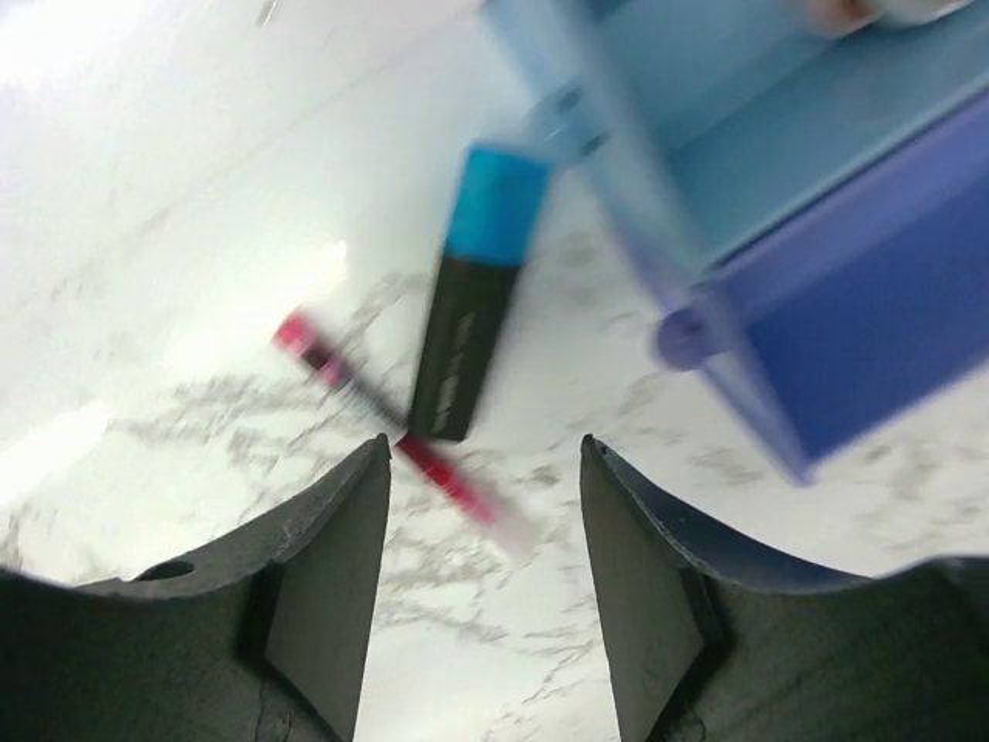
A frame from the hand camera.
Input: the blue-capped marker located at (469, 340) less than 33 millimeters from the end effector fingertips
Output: no
